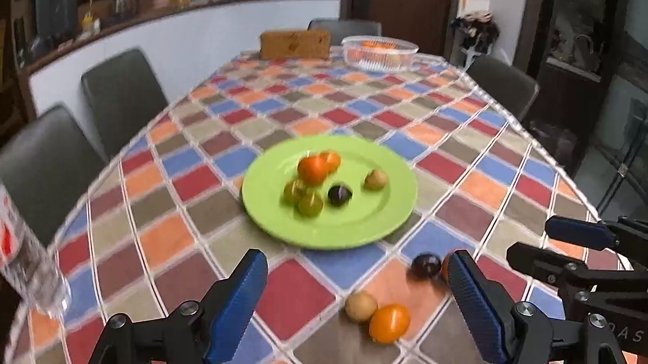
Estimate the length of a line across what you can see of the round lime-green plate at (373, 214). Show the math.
Physical size ≈ 21.5 cm
Edge pixels: (242, 192), (416, 192)
Apparent size = 416 − 242 = 174 px
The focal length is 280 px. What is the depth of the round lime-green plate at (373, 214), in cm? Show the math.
Depth = focal length × physical size / apparent size = 280 × 21.5 / 174 = 34.6 cm
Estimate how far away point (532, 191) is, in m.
0.39
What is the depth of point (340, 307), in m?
0.23
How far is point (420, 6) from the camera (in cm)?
205.4
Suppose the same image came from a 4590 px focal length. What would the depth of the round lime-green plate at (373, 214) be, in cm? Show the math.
Depth = focal length × physical size / apparent size = 4590 × 21.5 / 174 = 567.2 cm
